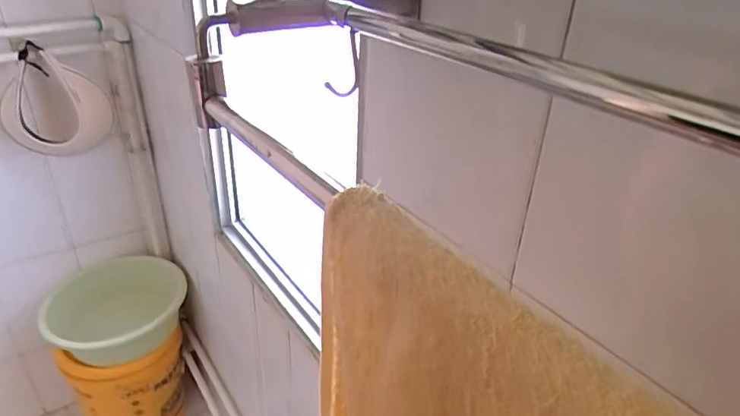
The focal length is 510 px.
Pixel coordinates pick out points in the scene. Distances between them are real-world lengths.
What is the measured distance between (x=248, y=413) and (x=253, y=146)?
1164 millimetres

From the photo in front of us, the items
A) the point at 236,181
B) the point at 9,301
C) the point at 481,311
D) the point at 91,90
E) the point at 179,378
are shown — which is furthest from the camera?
the point at 179,378

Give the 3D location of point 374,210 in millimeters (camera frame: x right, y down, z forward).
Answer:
(2, 1, 207)

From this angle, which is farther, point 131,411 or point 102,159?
point 131,411

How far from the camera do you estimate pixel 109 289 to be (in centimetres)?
144.6

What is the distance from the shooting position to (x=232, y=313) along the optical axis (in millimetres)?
1414

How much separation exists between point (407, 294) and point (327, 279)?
6.6 cm

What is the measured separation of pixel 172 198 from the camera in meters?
1.432

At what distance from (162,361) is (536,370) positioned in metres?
1.424

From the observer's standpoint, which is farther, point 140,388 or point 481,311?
point 140,388

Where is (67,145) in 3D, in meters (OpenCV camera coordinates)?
(-0.709, -0.147, 1.196)

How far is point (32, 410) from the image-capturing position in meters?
1.521

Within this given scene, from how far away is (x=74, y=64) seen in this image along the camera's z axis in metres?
1.138

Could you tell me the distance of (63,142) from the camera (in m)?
1.184

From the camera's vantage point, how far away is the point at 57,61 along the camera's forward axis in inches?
42.69

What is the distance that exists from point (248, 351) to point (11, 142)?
741 millimetres

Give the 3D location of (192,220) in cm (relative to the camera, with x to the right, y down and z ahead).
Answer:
(-50.2, 3.5, 144.0)

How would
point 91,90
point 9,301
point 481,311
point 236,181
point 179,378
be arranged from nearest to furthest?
1. point 481,311
2. point 236,181
3. point 91,90
4. point 9,301
5. point 179,378

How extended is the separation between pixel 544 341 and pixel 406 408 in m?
0.079

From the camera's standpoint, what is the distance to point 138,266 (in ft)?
4.786

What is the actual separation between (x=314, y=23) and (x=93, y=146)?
1082mm

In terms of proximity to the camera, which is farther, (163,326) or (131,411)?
(131,411)

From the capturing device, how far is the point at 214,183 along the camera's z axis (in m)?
1.049
